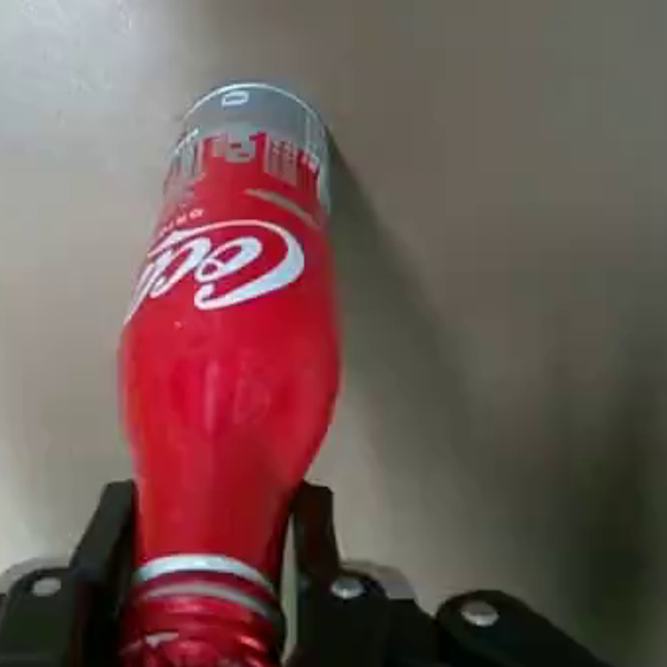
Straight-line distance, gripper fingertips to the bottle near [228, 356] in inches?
Roughly 1.4 inches
